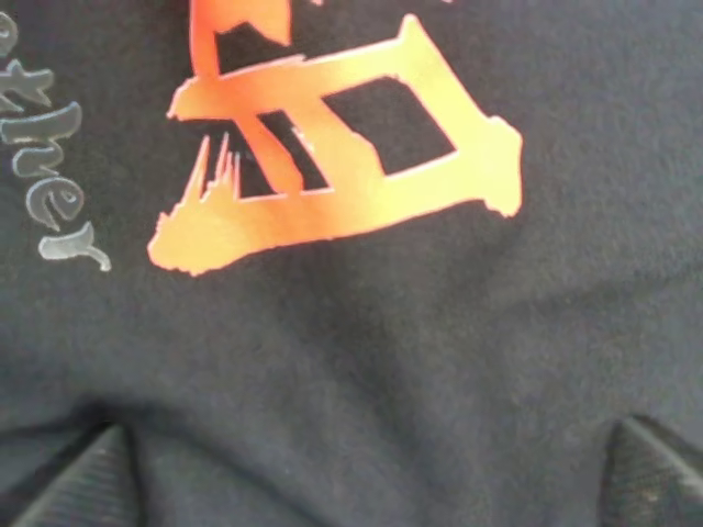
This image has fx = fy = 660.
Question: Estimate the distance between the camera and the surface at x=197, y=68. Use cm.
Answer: About 10.1 cm from the camera.

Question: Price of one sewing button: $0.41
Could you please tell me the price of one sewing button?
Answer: One sewing button costs $0.41.

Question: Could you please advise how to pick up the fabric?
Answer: Gently pinch a fold

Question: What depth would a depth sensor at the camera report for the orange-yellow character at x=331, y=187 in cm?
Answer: Its depth is about 10.6 cm.

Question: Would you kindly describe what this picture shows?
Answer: It shows dark fabric printed with a bold orange-yellow design and some grey lettering on the left, with gripper fingers at the bottom corners.

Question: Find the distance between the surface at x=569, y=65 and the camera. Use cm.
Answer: It's roughly 10.2 cm from the lens.

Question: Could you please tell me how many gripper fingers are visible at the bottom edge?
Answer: Two fingers

